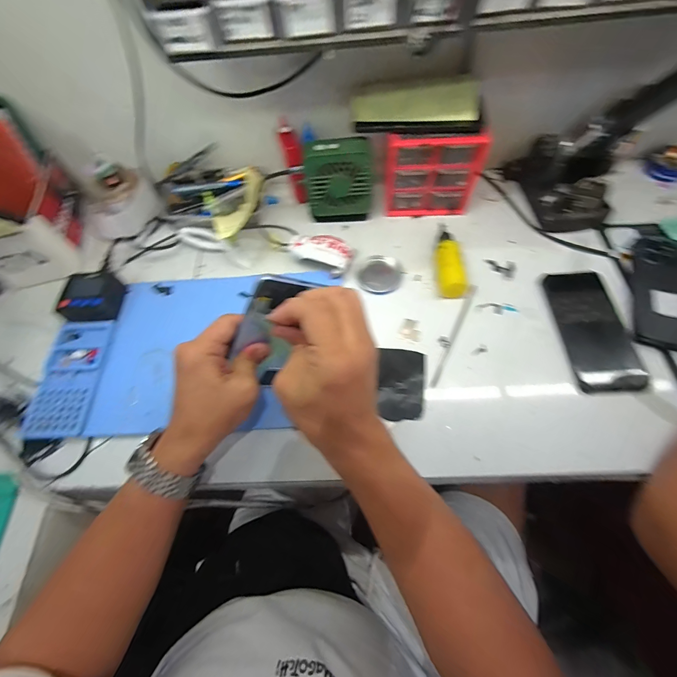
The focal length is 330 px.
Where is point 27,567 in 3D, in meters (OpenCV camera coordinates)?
(-0.324, 0.239, 0.341)

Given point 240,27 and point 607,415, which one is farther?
point 607,415

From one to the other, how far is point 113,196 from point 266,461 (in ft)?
1.530

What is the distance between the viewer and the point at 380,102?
1.431 ft

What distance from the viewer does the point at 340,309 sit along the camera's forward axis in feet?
0.802

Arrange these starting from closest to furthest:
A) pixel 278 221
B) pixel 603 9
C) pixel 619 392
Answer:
pixel 603 9 → pixel 619 392 → pixel 278 221

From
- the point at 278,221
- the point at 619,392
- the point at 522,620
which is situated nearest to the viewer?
the point at 522,620

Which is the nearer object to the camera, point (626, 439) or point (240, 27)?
point (240, 27)

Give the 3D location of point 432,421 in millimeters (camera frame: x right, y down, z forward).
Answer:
(109, 97, 378)

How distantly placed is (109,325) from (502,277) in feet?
1.788

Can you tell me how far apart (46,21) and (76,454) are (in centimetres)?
105.3

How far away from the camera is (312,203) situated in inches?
19.78

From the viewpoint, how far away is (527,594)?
18.09 inches

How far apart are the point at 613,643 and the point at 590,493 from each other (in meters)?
0.331

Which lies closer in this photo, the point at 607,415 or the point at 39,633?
the point at 39,633

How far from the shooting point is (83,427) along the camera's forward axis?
38.6 cm

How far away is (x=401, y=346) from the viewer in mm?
424

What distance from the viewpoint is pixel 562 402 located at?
370 mm

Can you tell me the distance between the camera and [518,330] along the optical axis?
42.2cm

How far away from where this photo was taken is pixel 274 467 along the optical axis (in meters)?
0.371

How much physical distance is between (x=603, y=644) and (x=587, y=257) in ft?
3.204

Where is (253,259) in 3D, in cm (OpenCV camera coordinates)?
(-13.2, -12.1, 50.4)

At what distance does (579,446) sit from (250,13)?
53.8 cm
